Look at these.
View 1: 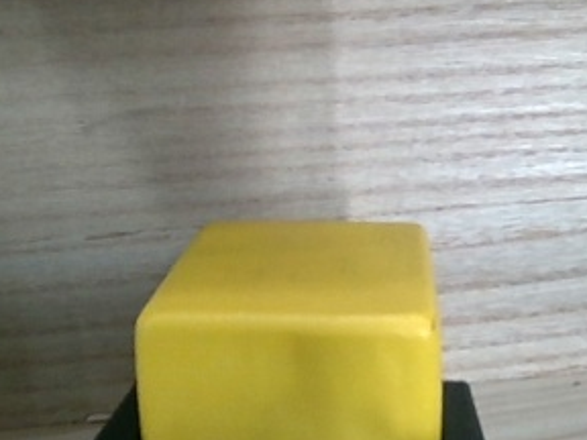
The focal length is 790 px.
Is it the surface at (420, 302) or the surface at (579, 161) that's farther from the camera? The surface at (579, 161)
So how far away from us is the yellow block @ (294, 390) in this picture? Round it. 0.13 metres
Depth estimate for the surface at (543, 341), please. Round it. 0.23 metres
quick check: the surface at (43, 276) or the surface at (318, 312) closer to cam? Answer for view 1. The surface at (318, 312)
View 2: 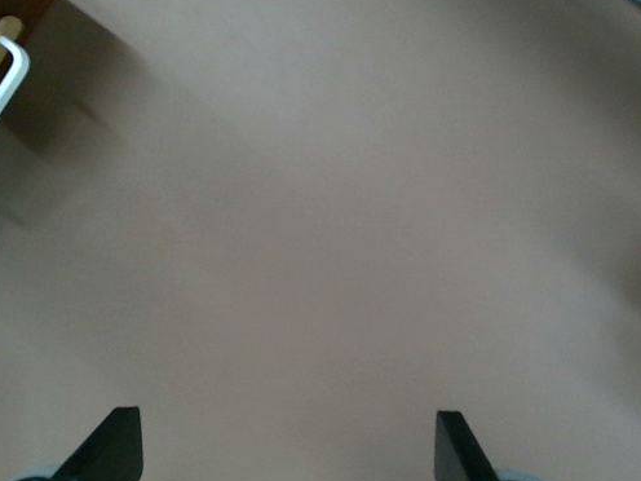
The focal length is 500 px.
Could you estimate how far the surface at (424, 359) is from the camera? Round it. 0.61 metres
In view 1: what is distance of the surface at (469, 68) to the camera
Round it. 0.21 metres
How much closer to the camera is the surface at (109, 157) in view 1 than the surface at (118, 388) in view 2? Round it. 0.43 metres
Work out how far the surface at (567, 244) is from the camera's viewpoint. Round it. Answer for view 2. 0.58 metres
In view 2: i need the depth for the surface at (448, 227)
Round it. 0.59 metres
